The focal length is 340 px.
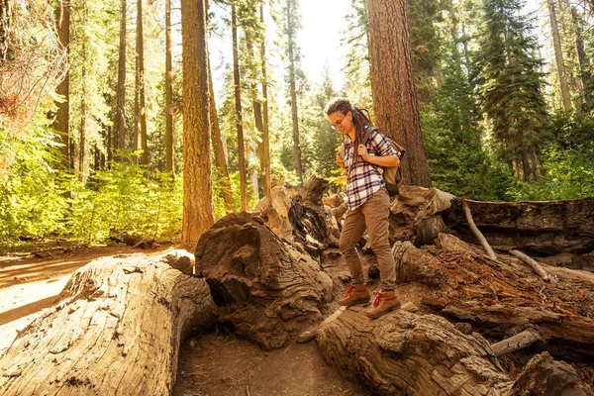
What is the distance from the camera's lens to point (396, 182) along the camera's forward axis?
11.3 ft

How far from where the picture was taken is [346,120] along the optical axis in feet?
11.4

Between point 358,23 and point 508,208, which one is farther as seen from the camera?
point 358,23

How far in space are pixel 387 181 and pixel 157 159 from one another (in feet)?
129

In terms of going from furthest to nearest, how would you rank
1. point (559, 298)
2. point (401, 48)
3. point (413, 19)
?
point (413, 19)
point (401, 48)
point (559, 298)

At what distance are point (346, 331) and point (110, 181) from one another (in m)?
9.66

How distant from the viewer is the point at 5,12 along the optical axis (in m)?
5.82

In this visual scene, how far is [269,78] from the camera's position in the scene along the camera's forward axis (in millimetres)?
22344

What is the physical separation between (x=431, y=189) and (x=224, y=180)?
8.78m

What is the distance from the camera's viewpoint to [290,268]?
410cm

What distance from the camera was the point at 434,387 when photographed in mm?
2293

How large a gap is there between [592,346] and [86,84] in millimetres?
22195

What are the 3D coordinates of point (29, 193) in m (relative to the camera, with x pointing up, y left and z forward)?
(0.11, 6.77, 8.52)

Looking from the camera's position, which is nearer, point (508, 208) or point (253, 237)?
point (253, 237)

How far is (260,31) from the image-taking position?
699 inches

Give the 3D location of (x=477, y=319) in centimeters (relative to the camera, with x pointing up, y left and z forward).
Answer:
(-124, -184, 344)

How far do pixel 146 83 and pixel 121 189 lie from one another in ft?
36.5

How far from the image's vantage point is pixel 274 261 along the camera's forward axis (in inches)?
156

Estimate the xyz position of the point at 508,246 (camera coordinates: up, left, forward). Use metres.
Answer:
(-0.76, -3.36, 5.37)

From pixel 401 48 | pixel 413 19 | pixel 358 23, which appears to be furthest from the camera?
pixel 358 23

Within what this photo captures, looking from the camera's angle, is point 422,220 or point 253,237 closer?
point 253,237

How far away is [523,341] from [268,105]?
71.8 ft

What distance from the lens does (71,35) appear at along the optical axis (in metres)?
17.0
